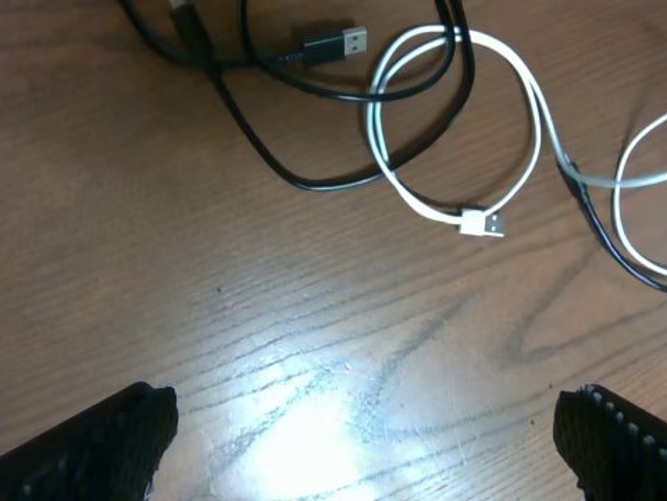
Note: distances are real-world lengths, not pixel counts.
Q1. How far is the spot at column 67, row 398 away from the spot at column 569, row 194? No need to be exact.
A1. 11 in

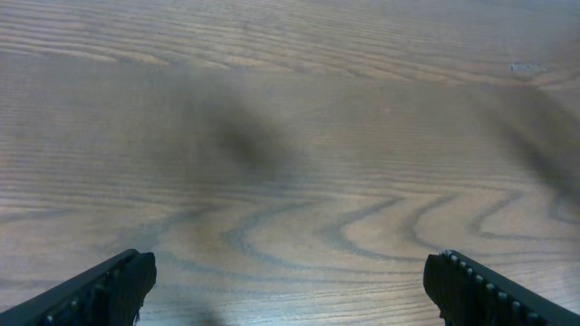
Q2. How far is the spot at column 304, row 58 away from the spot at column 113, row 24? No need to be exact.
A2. 10 in

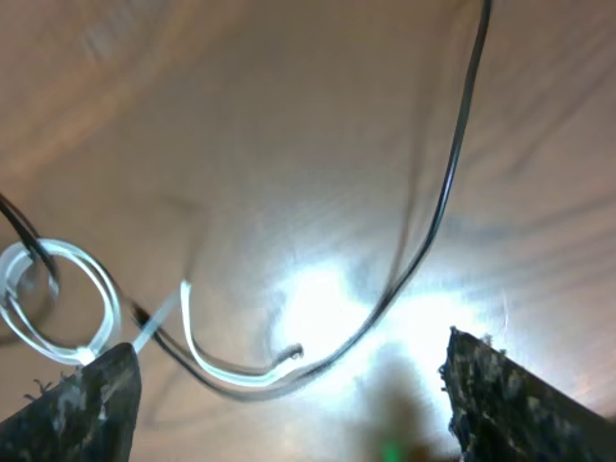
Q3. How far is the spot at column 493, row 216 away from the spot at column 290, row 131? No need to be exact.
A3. 6 in

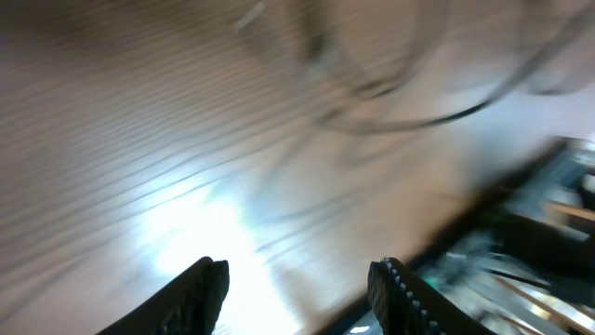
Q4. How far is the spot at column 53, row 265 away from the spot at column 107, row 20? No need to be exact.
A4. 6 in

